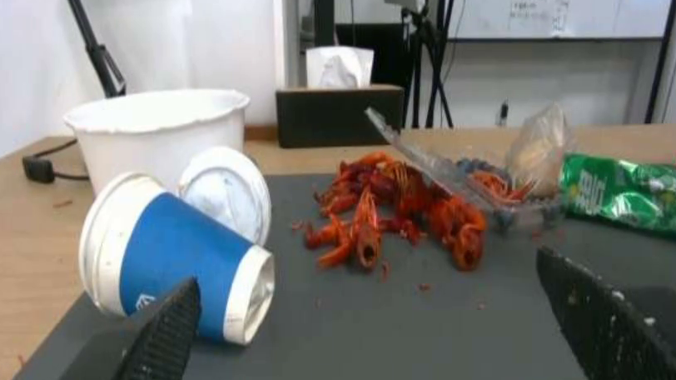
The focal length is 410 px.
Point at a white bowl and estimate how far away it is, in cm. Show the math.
Pixel: (150, 133)
Endpoints: (80, 144), (243, 138)
Size in the image = √((243 - 80)² + (144 - 138)²) = 163 px
Actual size ≈ 18.4 cm
Distance = focal length · actual size / size in the image = 410 · 18.4 / 163 = 46.3 cm
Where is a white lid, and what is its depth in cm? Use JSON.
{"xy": [222, 183], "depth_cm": 35.6}
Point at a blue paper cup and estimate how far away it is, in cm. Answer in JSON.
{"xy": [145, 242], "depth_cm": 29.0}
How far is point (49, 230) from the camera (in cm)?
47.7
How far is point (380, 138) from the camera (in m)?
0.749
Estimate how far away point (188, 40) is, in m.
0.771
